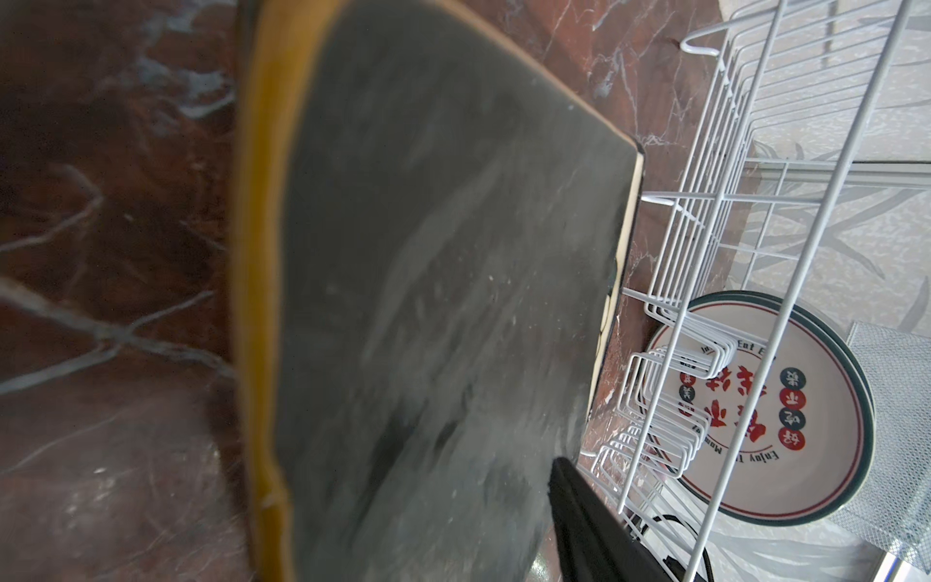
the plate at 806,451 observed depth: 0.29 m
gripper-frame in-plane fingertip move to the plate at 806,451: Right by 0.31 m; down by 0.16 m
